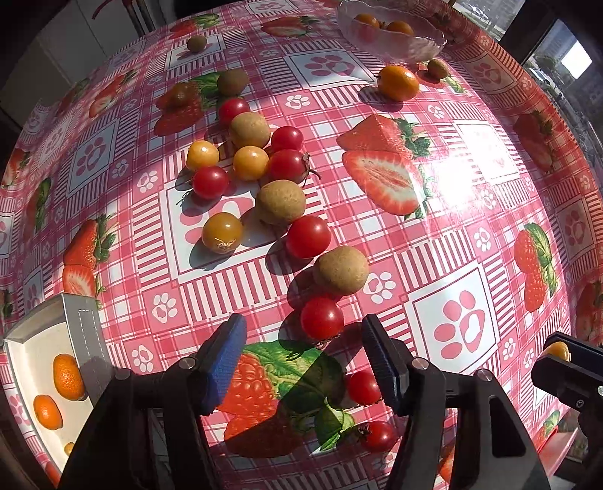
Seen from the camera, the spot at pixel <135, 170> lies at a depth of fourteen centimetres.
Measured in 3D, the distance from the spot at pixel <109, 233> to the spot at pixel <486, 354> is thirty centimetres.
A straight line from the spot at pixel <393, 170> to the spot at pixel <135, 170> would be twenty centimetres long.
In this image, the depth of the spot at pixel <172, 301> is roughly thirteen centimetres.
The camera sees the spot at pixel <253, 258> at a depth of thirteen centimetres.
